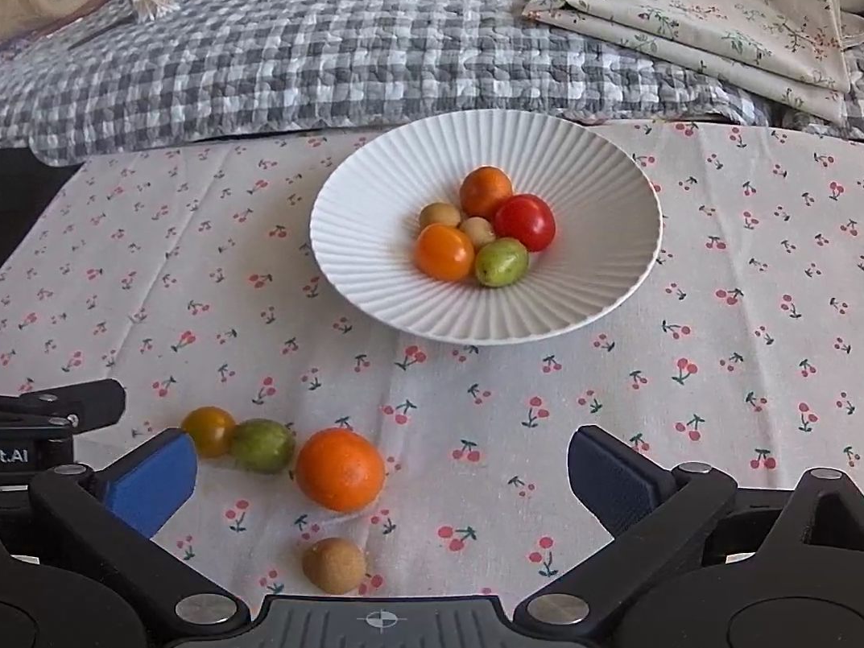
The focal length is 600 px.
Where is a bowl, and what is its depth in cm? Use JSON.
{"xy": [382, 296], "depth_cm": 33.2}
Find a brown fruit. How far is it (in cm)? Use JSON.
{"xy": [333, 563], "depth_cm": 24.5}
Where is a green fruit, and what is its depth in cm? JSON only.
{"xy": [262, 445], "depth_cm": 29.3}
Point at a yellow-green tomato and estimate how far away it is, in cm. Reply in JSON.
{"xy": [210, 430], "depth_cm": 30.8}
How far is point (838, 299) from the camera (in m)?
0.305
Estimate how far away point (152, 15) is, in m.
0.685
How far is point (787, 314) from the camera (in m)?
0.308
